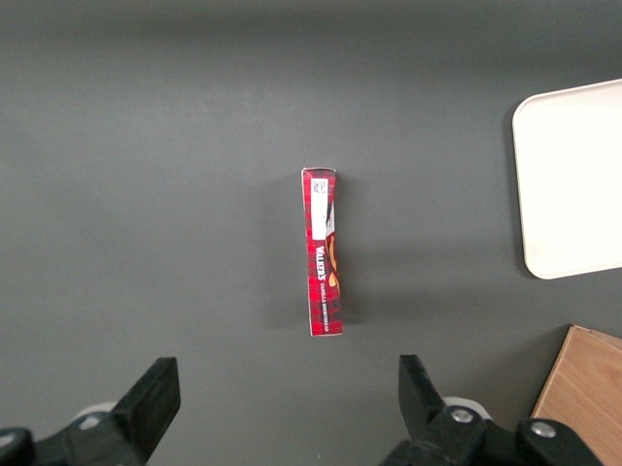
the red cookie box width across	3.8 centimeters
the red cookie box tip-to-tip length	22.2 centimeters
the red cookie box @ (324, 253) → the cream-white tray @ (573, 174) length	38.2 centimeters
